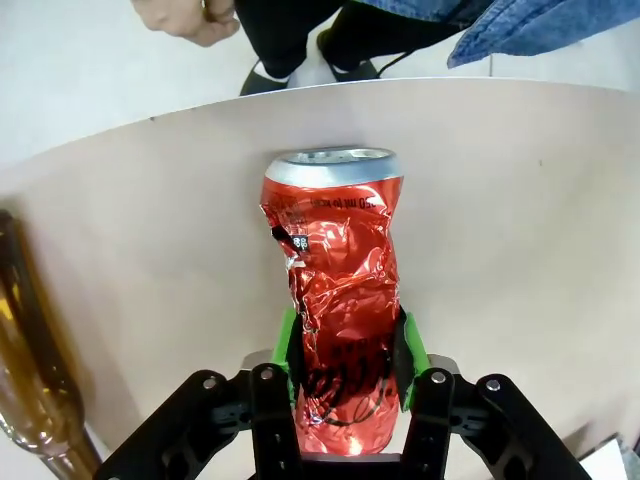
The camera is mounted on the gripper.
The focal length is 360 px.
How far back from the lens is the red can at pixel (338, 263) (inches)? 5.1
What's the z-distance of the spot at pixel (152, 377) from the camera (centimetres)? 17.0
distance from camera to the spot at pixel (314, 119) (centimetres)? 15.2
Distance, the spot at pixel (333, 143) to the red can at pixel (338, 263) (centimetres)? 5.8
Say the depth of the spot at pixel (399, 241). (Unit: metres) 0.170
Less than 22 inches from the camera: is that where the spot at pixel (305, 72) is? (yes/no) no
